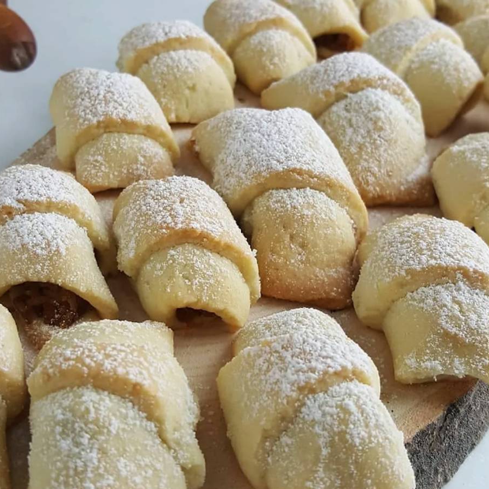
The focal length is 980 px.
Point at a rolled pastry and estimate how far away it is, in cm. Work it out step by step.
Location: (287, 199)
Opposite edges: (237, 110), (346, 303)
Size in the image = sqrt((346 - 237)**2 + (303 - 110)**2) = 222 px
Actual size ~ 6.3 cm
Depth = focal length * actual size / size in the image = 980 * 6.3 / 222 = 27.8 cm
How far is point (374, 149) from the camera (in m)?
0.30
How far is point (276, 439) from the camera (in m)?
0.23
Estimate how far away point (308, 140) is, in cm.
28.6
